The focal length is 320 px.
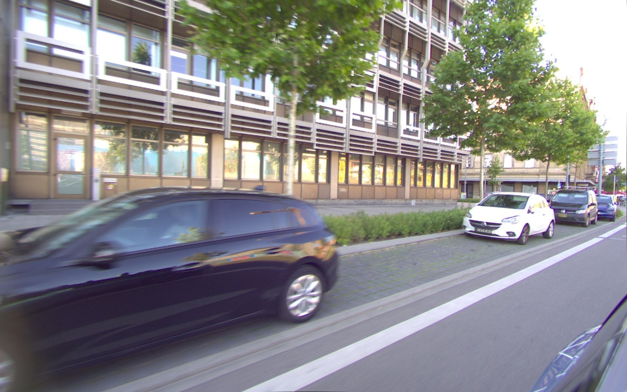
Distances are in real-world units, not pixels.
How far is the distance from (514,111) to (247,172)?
12.1 metres

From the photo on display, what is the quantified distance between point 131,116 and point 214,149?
12.8 ft

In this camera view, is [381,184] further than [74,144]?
Yes

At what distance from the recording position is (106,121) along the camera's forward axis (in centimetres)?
1285

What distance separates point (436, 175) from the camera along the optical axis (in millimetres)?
26909

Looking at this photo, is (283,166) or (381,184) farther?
(381,184)

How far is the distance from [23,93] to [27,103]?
0.29 meters

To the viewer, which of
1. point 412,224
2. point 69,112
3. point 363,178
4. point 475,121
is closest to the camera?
point 412,224

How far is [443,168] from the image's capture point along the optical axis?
27.5 meters

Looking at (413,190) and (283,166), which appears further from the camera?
(413,190)

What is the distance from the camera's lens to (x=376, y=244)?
8054 mm

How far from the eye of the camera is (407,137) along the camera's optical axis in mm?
24345

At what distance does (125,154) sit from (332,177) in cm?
1115

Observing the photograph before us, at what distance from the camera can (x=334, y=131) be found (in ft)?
65.4

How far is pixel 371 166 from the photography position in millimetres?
22521

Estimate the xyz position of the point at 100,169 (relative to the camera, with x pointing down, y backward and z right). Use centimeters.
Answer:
(-86, -1281, -825)

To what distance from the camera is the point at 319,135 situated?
19198 millimetres

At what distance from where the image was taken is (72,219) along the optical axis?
328cm

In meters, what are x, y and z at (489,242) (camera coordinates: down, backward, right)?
(1.37, -9.15, 5.09)

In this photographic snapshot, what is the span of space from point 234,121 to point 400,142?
1164cm

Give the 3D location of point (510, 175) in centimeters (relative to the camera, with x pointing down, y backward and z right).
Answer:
(-258, -5076, 3155)

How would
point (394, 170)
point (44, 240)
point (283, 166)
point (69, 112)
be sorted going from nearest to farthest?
1. point (44, 240)
2. point (69, 112)
3. point (283, 166)
4. point (394, 170)

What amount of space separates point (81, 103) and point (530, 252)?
14.6 m
